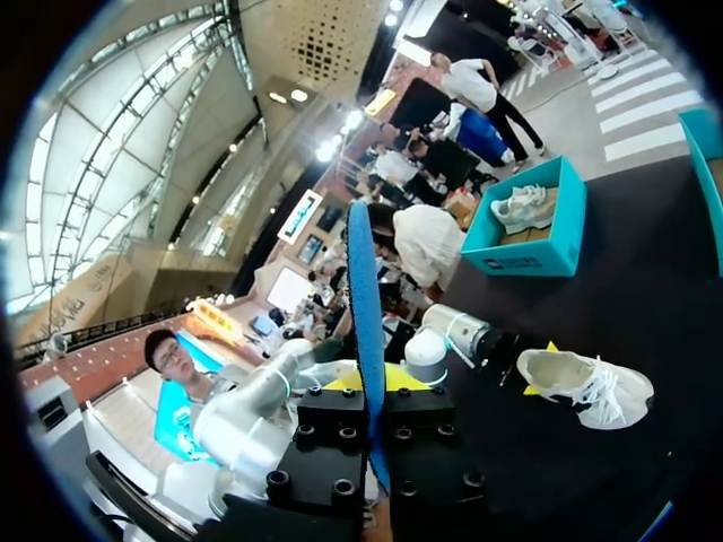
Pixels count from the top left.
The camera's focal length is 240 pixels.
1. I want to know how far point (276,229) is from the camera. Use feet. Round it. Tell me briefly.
From the viewpoint of this photo, point (276,229) is 22 feet away.
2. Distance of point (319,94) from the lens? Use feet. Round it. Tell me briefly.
Relative to the camera, point (319,94) sits at a depth of 16 feet.
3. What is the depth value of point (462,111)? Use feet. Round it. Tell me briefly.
Measured from the camera, point (462,111) is 8 feet away.
